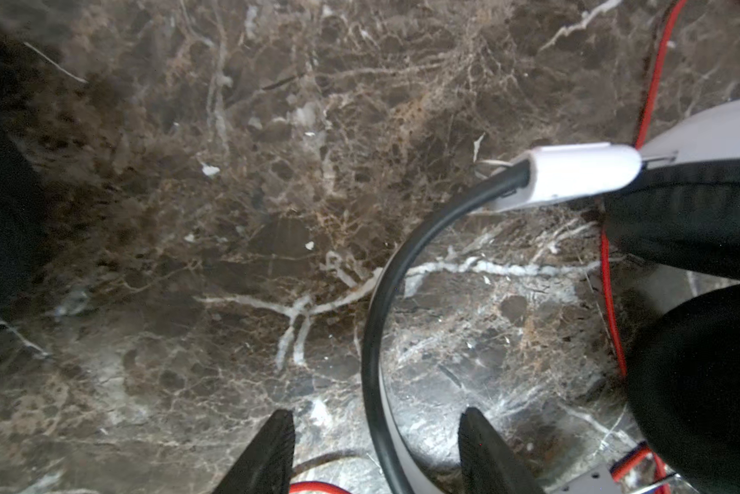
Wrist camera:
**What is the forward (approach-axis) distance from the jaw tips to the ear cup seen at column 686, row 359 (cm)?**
4.6 centimetres

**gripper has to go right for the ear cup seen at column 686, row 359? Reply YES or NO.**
YES

